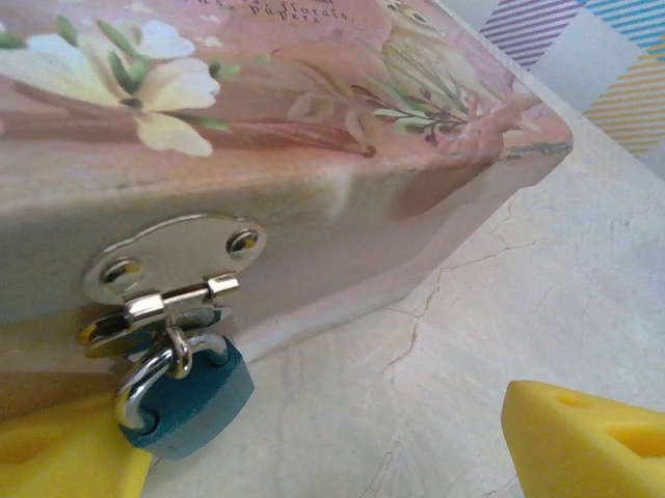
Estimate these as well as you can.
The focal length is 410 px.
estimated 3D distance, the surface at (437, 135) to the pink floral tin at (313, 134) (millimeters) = 29
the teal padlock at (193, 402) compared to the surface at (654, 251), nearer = teal padlock at (193, 402)
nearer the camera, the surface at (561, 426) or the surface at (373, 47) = surface at (561, 426)
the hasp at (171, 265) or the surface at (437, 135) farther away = surface at (437, 135)
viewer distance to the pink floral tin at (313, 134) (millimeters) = 64
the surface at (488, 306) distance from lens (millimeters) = 189
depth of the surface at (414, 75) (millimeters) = 94
